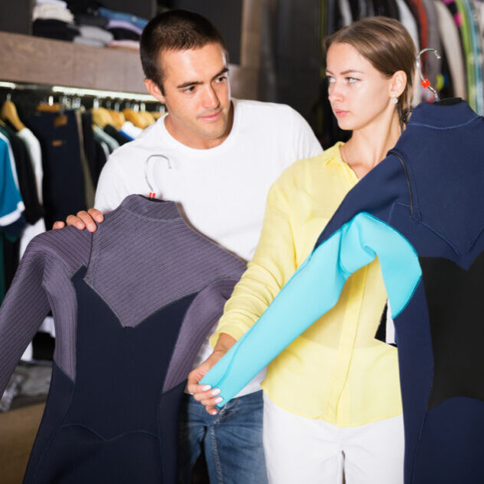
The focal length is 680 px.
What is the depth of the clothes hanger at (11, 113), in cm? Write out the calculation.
Edges: (7, 95), (24, 129)
Actual size ≈ 13.9 cm
Apparent size = √((24 - 7)² + (129 - 95)²) = 38 px
Depth = focal length × actual size / apparent size = 680 × 13.9 / 38 = 248.7 cm
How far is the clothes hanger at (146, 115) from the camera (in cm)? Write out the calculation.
Edges: (145, 103), (145, 128)
Actual size ≈ 10.4 cm
Apparent size = 128 - 103 = 25 px
Depth = focal length × actual size / apparent size = 680 × 10.4 / 25 = 282.9 cm
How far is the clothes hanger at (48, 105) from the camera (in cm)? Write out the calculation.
Edges: (36, 107), (60, 107)
Actual size ≈ 9.3 cm
Apparent size = 60 - 36 = 24 px
Depth = focal length × actual size / apparent size = 680 × 9.3 / 24 = 263.5 cm
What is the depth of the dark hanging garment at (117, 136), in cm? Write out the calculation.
Edges: (104, 127), (126, 143)
Actual size ≈ 10.8 cm
Apparent size = √((126 - 104)² + (143 - 127)²) = 27 px
Depth = focal length × actual size / apparent size = 680 × 10.8 / 27 = 272.0 cm
